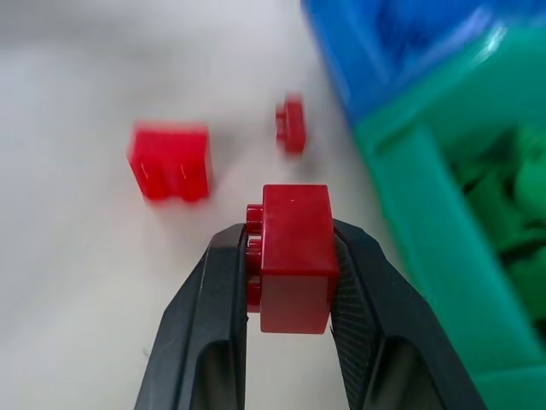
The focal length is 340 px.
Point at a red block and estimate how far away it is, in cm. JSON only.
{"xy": [294, 256], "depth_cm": 7.8}
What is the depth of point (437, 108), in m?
0.136
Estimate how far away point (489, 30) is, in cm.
12.0
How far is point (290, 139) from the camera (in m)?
0.183
